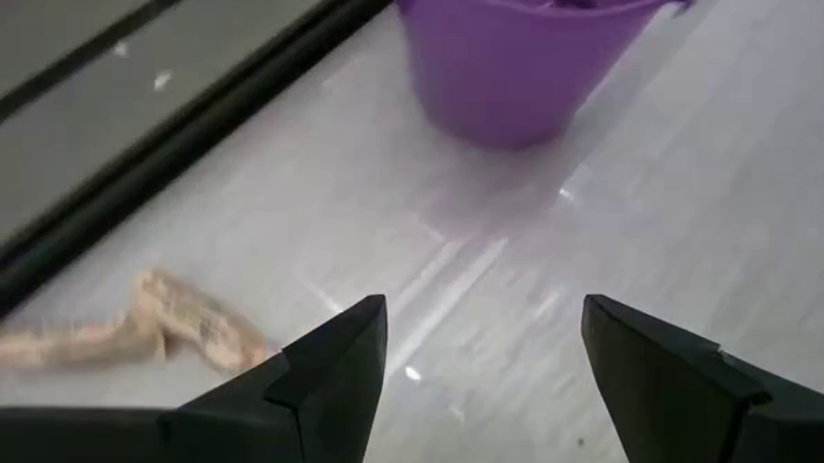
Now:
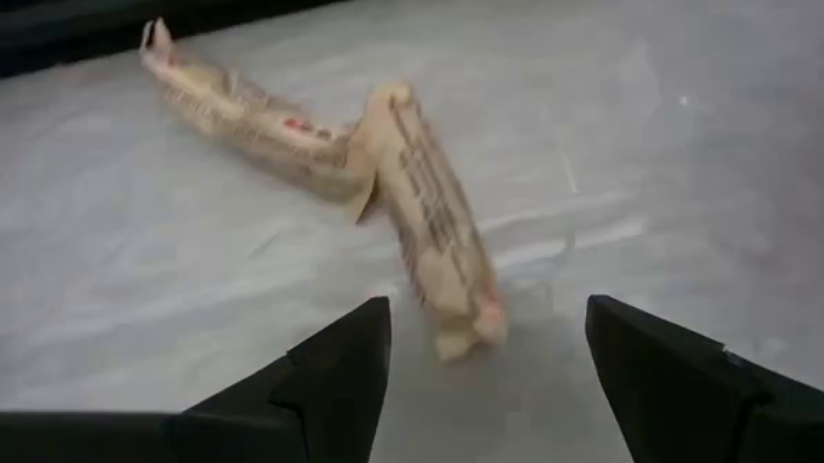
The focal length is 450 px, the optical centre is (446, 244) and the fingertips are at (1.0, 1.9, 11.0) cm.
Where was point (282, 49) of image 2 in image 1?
[69, 291]
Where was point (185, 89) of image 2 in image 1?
[12, 349]
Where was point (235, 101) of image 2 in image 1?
[49, 337]
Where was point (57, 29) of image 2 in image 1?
out of view
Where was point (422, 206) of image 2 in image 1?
[190, 325]
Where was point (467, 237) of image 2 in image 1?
[226, 324]
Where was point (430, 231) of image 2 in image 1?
[202, 335]
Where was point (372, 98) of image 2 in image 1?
[135, 287]
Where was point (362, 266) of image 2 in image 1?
[183, 379]
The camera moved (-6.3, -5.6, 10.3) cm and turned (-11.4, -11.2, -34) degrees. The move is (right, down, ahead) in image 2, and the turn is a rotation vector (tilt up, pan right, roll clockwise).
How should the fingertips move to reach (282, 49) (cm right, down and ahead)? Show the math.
In image 1: (69, 291)
Lens distortion: too large to triangulate
Depth ≈ 15.0 cm
Right of the camera = (x - centre x) * depth / focal length = (282 - 446) * 15.0 / 450 = -5.5 cm
Down from the camera = (y - centre y) * depth / focal length = (49 - 244) * 15.0 / 450 = -6.5 cm
Offset = (right, down, depth) - fingertips = (-5.5, -6.5, 15.0) - (1.0, 1.9, 11.0) = (-6.5, -8.4, 4.0) cm
Would closing now pinch that exact spot? no
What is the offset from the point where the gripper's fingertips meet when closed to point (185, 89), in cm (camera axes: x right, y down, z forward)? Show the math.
In image 1: (12, 349)
Lens distortion: small
With the camera's turn undone = (12, 349) rotated by (11.4, 11.2, 34) degrees = (182, 50)
Shift in y = 50 - 89 = -39 px
Pixels from centre = 50 - 244 = -194 px
Depth = (focal length * move down - pixels from centre * move ahead) / shift = (450 * (-5.6) - (-194) * 10.3) / (-39) = (-2520 - (-1998.2)) / (-39) = -521.8 / (-39) = 13.4 cm
Right of the camera = (x - centre x) * depth / focal length = (185 - 446) * 13.4 / 450 = -7.8 cm
Down from the camera = (y - centre y) * depth / focal length = (89 - 244) * 13.4 / 450 = -4.6 cm
Offset = (right, down, depth) - fingertips = (-7.8, -4.6, 13.4) - (1.0, 1.9, 11.0) = (-8.8, -6.5, 2.4) cm
Would closing now pinch that exact spot? no
